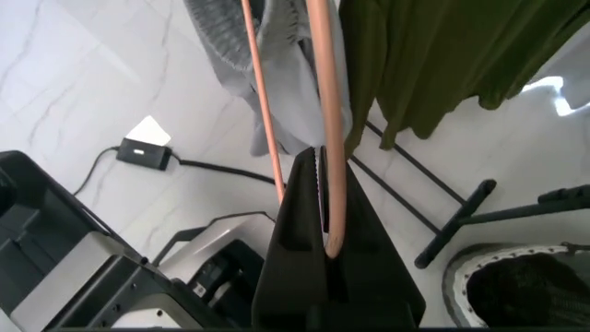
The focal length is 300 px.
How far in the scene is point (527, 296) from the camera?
0.930 meters

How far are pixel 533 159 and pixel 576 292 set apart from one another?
17.77 inches

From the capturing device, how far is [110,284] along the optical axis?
41.2 cm

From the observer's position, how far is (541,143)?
3.508ft

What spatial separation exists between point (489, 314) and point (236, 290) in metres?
0.817

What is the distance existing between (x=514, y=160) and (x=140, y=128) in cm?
149.1

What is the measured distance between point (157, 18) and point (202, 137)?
2.296 feet

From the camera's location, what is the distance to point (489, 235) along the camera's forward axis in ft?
3.344

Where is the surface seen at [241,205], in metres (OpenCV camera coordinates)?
(-0.189, 0.153, 1.155)

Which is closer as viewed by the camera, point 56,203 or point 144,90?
point 56,203

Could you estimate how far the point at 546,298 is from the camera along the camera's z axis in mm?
907

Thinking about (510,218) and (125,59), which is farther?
(125,59)

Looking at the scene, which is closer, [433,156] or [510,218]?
[510,218]

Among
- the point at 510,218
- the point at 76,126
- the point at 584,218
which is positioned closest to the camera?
the point at 510,218

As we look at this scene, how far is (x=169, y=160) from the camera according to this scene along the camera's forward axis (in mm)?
1233

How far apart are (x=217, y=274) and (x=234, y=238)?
0.136 m

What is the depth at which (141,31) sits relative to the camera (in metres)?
1.441

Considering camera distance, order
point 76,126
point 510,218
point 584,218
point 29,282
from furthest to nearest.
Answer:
1. point 76,126
2. point 584,218
3. point 510,218
4. point 29,282

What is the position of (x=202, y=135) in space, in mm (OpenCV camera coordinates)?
(-372, -128, 1254)

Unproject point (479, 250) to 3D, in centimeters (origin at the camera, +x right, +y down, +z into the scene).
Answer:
(57.8, 26.0, 90.0)

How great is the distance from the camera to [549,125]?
1.081 metres

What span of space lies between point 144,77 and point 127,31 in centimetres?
29.1

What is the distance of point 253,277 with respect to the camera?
883mm
